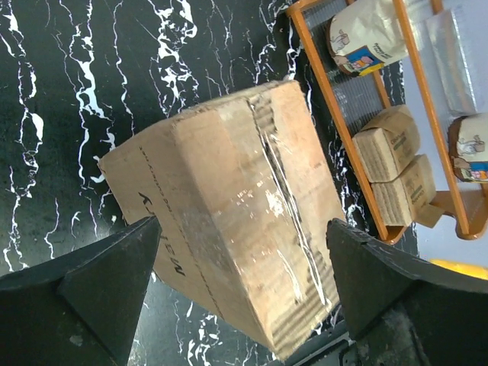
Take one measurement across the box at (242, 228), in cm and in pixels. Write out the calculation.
Actual size ≈ 16.6 cm
Opposite edges: (191, 108), (295, 349)
Size in pixels = sqrt((295 - 191)^2 + (349 - 108)^2) = 262 px
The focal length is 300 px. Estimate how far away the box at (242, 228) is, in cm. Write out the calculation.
Distance from the camera = focal length * actual size / size in pixels = 300 * 16.6 / 262 = 19.0 cm
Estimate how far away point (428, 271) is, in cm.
8.2
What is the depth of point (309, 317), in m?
0.204
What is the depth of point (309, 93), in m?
0.532
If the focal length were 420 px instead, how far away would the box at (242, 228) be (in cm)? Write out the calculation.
Distance from the camera = focal length * actual size / size in pixels = 420 * 16.6 / 262 = 26.6 cm
